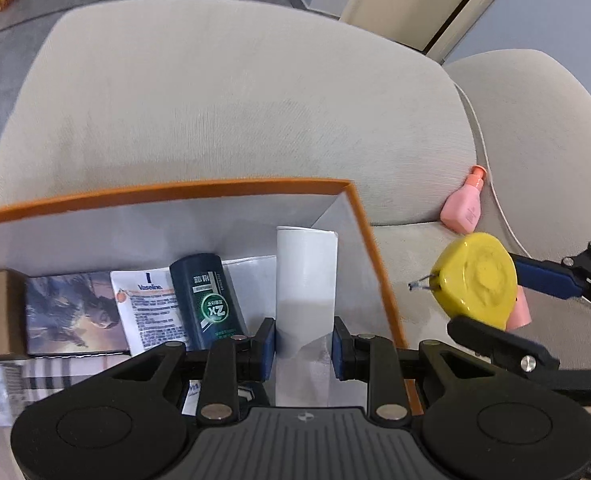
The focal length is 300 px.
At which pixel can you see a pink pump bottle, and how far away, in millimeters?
[464,207], 331 millimeters

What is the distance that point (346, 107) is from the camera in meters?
0.29

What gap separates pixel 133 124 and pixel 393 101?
0.897ft

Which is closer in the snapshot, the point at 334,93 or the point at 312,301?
the point at 312,301

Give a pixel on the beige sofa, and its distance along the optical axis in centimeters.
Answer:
[244,107], 24.9 centimeters

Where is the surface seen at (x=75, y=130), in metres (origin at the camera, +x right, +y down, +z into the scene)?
(-0.187, -0.095, 0.194)

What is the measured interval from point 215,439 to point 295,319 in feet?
0.24

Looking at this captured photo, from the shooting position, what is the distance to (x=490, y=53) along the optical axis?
0.35m

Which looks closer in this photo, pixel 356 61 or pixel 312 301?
pixel 312 301

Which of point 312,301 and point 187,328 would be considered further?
point 187,328

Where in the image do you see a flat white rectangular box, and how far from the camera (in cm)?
(306, 283), 12.4 cm

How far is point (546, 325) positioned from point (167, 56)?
20.39 inches

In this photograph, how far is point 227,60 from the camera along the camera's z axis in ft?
0.82

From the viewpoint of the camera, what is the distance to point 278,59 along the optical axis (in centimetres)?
26.8

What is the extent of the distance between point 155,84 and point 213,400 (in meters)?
0.26

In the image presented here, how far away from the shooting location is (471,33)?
131.9 centimetres

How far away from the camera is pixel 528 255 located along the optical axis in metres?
0.30

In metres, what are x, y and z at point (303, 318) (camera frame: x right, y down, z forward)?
(0.003, 0.032, 0.122)

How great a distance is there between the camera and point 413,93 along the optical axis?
1.082 feet

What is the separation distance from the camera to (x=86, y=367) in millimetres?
152

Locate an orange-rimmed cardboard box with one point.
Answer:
[360, 227]
